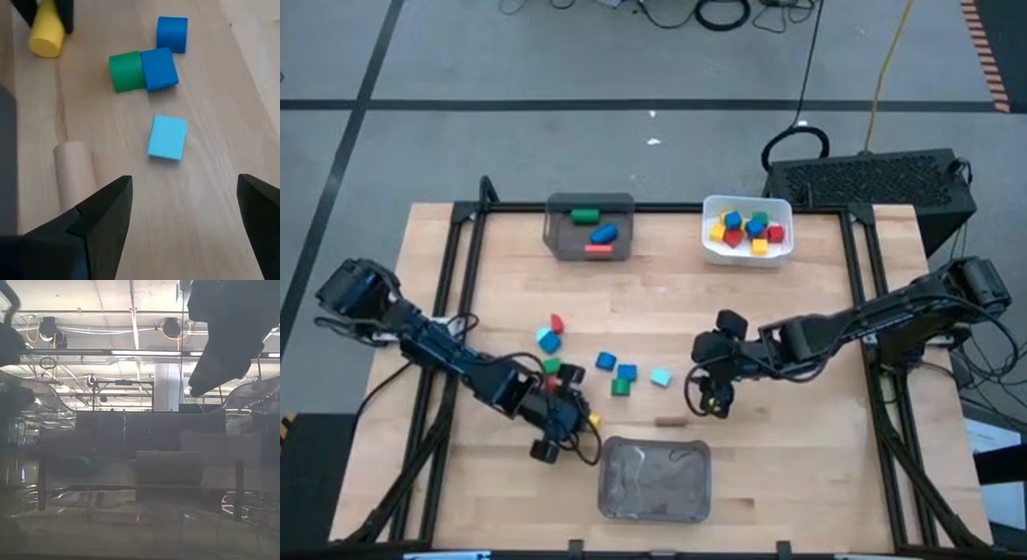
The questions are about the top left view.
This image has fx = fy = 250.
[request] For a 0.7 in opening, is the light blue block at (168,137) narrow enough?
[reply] No
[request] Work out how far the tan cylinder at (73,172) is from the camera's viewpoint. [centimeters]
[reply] 19.7 cm from the camera.
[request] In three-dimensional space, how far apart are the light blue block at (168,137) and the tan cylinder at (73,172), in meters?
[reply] They're about 0.081 m apart.
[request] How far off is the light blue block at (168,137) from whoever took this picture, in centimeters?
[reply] About 21.2 cm.
